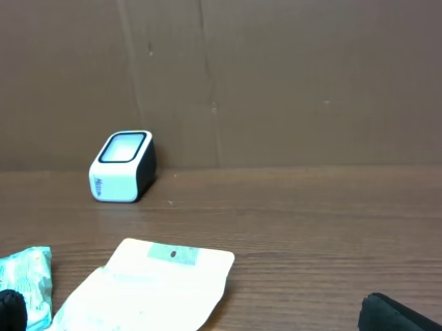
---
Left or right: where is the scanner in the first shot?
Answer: Left.
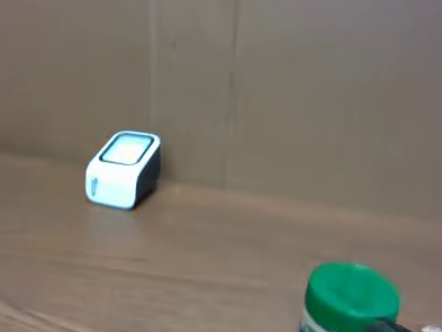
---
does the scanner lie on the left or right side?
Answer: Left.
